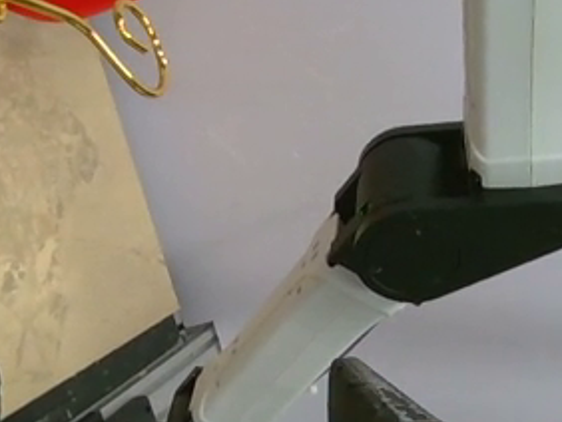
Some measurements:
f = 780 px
- camera range to the surface at (278, 80) (mm): 852
- camera range to the surface at (533, 48) (mm): 368
- camera range to the surface at (405, 156) (mm): 450
- camera range to the surface at (266, 289) (mm): 893
